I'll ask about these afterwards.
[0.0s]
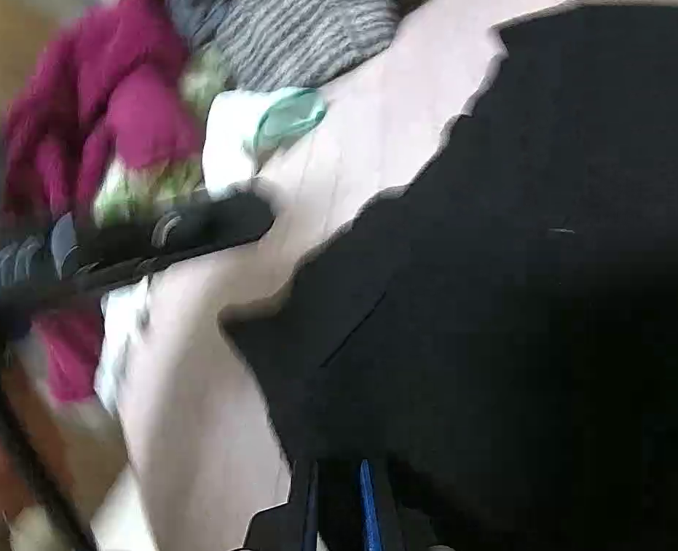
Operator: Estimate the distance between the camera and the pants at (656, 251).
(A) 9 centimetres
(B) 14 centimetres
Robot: A
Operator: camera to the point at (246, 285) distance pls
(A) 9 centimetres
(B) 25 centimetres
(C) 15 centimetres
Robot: B
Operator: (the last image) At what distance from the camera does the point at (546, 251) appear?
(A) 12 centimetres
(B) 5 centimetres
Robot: A
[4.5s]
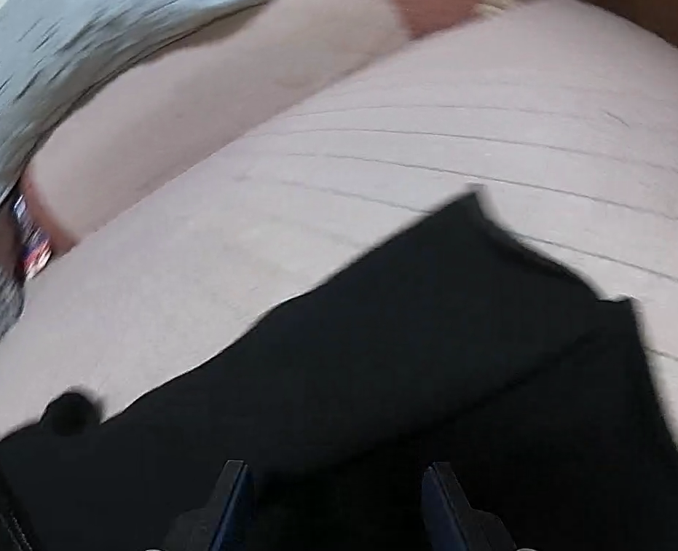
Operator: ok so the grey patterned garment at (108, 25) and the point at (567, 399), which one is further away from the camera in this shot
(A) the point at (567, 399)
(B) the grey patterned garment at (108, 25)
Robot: B
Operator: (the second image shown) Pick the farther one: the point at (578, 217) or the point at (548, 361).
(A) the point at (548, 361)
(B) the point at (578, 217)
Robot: B
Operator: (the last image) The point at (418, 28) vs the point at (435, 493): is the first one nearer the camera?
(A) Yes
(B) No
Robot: B
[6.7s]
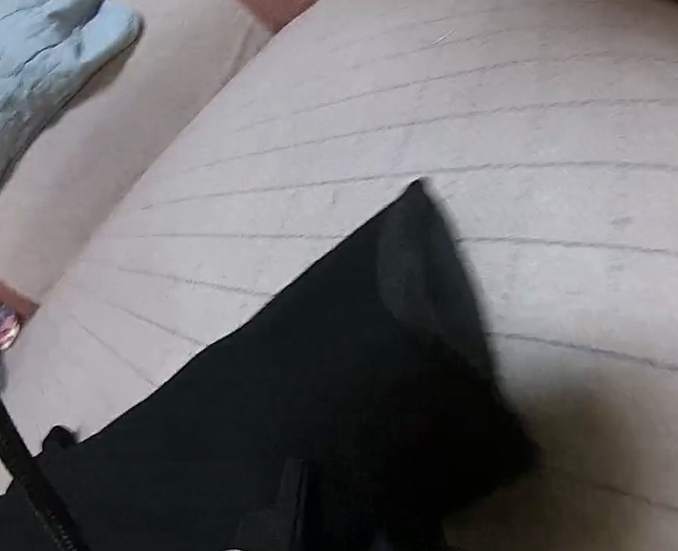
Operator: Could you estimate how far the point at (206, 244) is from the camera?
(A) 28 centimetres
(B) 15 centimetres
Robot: A
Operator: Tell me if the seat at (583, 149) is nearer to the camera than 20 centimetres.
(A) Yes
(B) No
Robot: A
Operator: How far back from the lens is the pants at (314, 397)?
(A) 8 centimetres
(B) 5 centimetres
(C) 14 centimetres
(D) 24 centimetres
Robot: C
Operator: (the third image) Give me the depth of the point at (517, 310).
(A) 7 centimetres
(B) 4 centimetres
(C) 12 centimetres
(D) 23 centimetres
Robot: C
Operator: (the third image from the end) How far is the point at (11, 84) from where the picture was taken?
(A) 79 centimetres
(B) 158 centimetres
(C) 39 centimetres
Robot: A
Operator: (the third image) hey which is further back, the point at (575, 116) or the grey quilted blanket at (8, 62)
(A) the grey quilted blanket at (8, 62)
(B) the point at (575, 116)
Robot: A
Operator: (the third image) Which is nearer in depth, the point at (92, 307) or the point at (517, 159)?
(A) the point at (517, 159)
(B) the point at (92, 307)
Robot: A
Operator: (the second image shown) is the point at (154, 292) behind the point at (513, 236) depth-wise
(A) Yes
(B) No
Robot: A
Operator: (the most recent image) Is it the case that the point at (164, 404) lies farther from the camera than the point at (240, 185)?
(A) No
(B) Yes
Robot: A
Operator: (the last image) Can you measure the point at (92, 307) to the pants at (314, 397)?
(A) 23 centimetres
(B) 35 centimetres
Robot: B
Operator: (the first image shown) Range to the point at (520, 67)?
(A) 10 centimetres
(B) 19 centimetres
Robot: B
